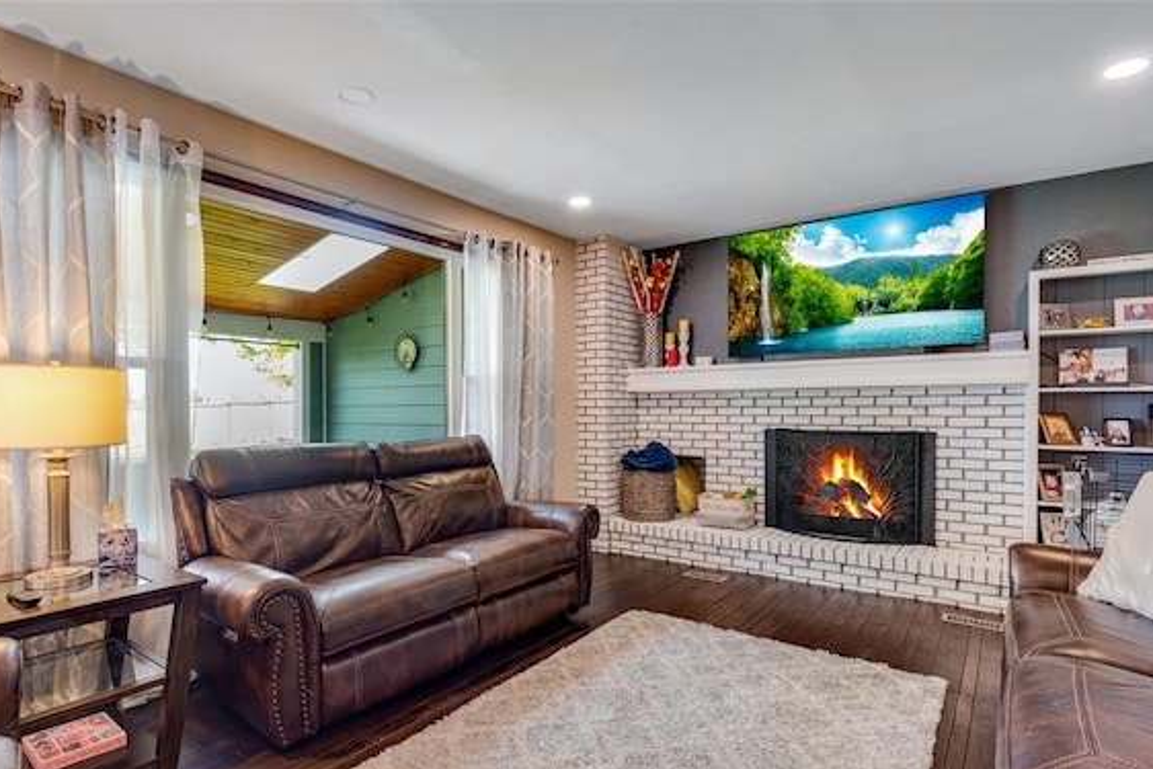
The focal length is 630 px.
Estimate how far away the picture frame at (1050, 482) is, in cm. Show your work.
Endpoints: (1049, 462), (1050, 502)
Physical span ≈ 21.3 cm
Span in the image = √((1050 − 1049)² + (502 − 462)²) = 40 px
Depth = focal length × physical span ÷ span in the image = 630 × 21.3 ÷ 40 = 335.5 cm
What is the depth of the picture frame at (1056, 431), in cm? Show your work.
Endpoints: (1040, 429), (1075, 429)
Physical span ≈ 19.1 cm
Span in the image = 1075 − 1040 = 35 px
Depth = focal length × physical span ÷ span in the image = 630 × 19.1 ÷ 35 = 343.8 cm
